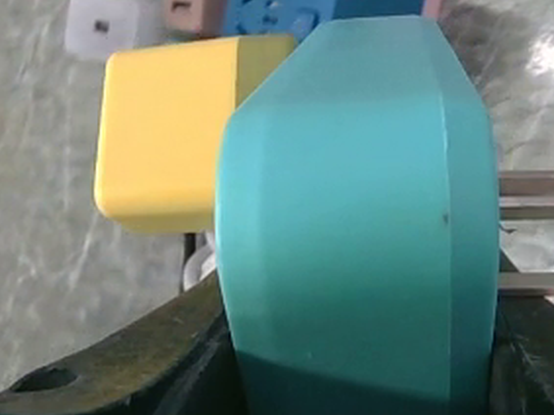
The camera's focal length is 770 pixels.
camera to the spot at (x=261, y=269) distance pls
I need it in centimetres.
~8.6 centimetres
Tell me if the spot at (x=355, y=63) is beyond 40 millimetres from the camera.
yes
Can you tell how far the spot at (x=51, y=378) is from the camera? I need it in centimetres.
~8.2 centimetres
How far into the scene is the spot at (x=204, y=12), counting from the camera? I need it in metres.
~0.348 metres
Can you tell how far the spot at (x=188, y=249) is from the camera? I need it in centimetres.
~46.3 centimetres
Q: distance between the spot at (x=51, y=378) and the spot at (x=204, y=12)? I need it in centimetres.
~28.6 centimetres
